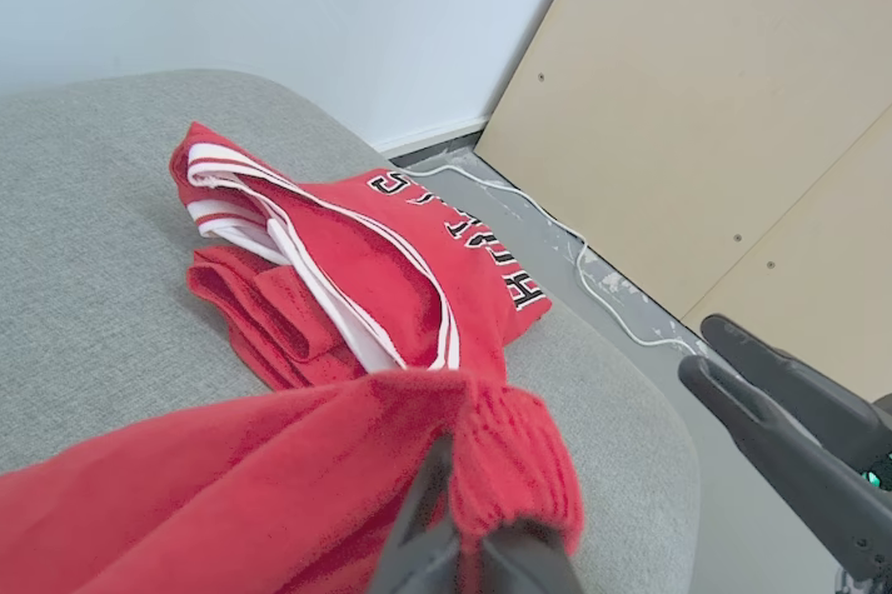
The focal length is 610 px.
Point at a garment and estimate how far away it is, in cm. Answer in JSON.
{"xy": [360, 283], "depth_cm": 32.5}
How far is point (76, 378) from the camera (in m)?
0.263
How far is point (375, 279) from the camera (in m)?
0.331
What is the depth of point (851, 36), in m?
0.798
